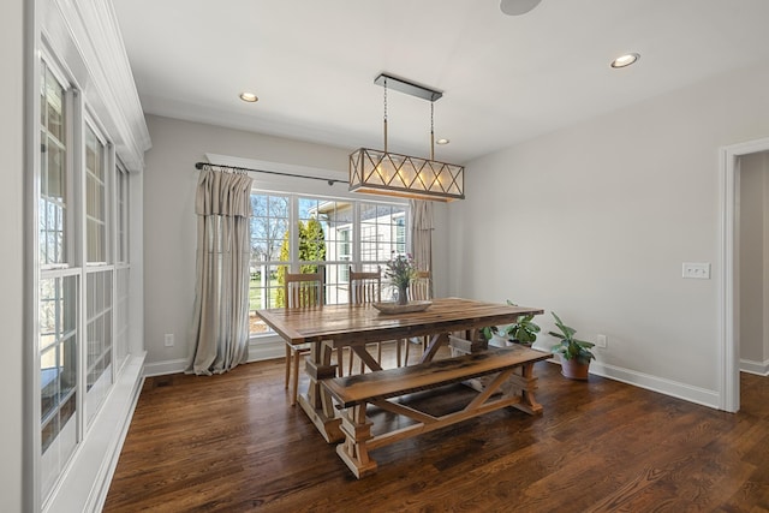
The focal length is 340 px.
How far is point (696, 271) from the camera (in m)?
2.793
